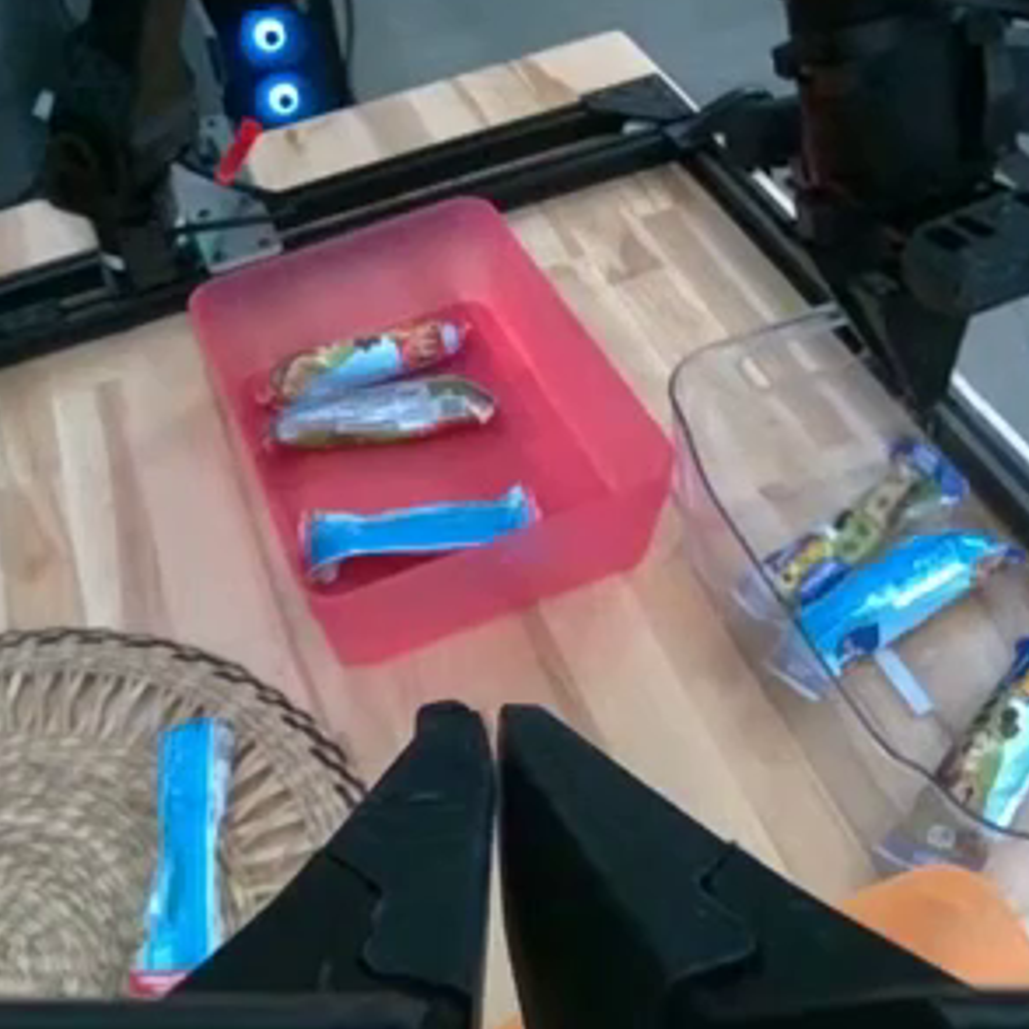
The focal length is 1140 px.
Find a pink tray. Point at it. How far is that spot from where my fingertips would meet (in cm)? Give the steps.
Where the fingertips would meet: pixel (512, 763), depth ≈ 10.9 cm
Pink tray: pixel (568, 442), depth ≈ 62.4 cm
Forward = object depth - fingertip depth = 62.4 - 10.9 = 51.5 cm
Right of the fingertips ≈ 8.1 cm
Down from the fingertips ≈ -8.7 cm
Total distance = sqrt(forward^2 + right^2 + down^2) = sqrt(51.5^2 + 8.1^2 + (-8.7)^2) = 52.9 cm
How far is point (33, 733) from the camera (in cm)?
55.0
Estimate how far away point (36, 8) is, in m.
2.587
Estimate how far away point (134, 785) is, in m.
0.522
